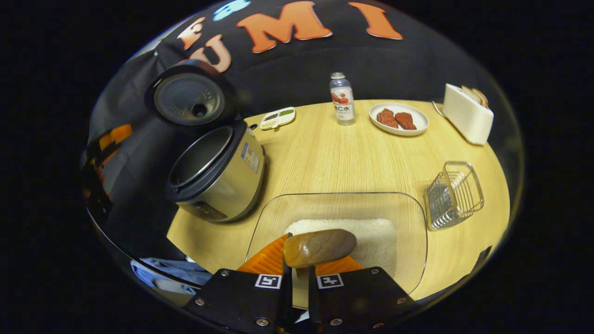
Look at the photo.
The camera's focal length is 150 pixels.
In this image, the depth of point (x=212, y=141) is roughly 345 mm.
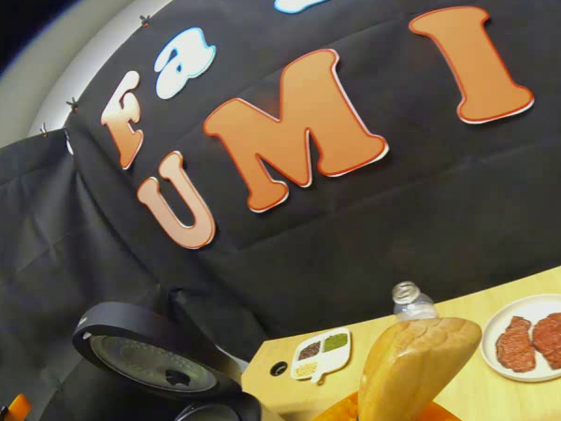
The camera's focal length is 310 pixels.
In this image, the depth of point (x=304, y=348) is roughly 710 mm.
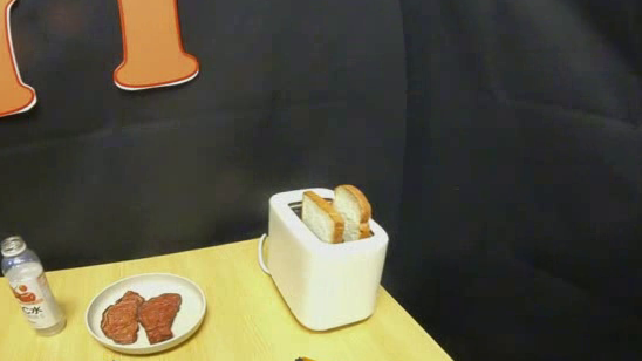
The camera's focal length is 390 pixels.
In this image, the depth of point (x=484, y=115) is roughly 735 mm.
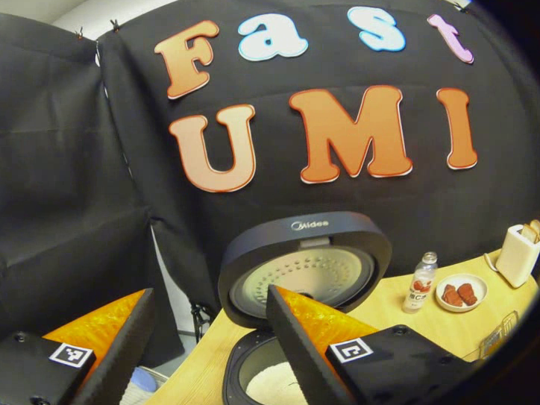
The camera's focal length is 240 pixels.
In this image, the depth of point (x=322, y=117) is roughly 665 mm.
